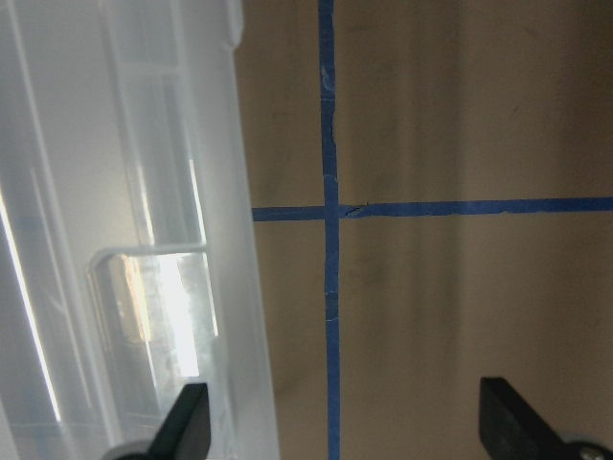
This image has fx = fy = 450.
Say whether point [335, 406] is located less than 29 inches from the camera that shot this. Write 1 for yes and 0 for no.
1

How much distance separates the camera from point [545, 327]? I need it in inches. Tell me briefly.
13.4 inches or so.

Can you tell if point [531, 304] is more than 8 inches away from the camera? Write 1 for yes and 0 for no.
1

How much is the distance from point [335, 406] to point [335, 382]? I need it in inches. Tell me briefly.
Somewhere around 0.9 inches.

